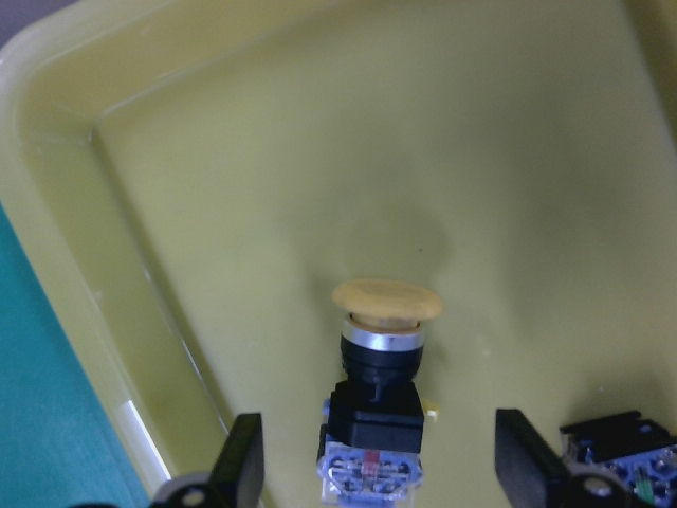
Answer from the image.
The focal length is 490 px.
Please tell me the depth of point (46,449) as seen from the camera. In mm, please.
216 mm

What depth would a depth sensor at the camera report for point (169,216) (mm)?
205 mm

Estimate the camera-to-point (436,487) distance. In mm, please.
214 mm

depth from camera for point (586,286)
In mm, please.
203 mm

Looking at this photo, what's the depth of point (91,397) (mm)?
213 mm

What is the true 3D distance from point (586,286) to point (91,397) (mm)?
215 mm

